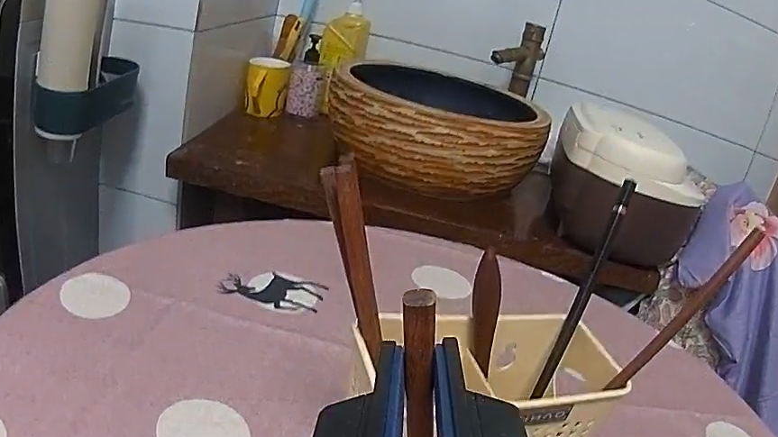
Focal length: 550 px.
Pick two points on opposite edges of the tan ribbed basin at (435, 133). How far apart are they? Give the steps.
Actual span: about 33.8 cm
Opposite edges: (329, 102), (534, 163)
Span in pixels = sqrt((534 - 329)^2 + (163 - 102)^2) = 214 px
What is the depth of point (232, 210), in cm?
83.0
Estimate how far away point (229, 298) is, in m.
0.510
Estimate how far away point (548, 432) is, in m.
0.265
